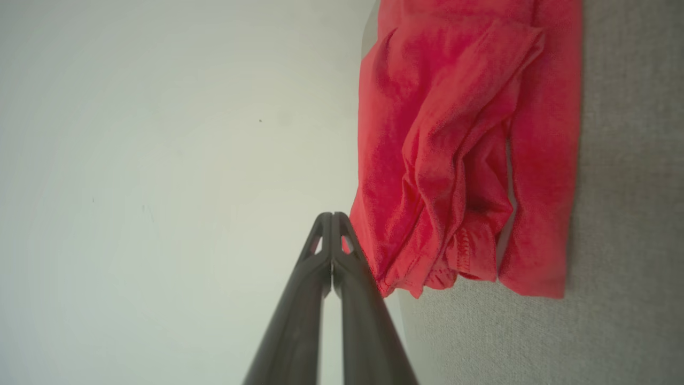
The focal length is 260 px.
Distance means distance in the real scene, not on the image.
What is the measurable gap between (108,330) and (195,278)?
0.845 feet

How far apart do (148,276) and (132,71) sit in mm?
449

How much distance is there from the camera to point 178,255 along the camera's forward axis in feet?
1.96

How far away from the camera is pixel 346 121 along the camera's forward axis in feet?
1.90

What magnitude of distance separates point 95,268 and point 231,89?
510mm

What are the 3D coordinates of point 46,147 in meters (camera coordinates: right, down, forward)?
(-0.607, -0.090, 0.515)

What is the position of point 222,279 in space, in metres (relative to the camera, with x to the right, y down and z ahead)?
(-0.280, 0.212, 0.623)

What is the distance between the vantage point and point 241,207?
593mm

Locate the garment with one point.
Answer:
(455,160)

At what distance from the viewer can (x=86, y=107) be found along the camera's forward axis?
0.51 metres

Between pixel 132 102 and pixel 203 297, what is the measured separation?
0.46 metres

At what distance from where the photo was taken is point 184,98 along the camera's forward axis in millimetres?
533

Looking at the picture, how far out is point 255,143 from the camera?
0.57 meters

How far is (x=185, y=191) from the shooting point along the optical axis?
57.1 centimetres

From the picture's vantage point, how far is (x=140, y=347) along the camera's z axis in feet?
2.07
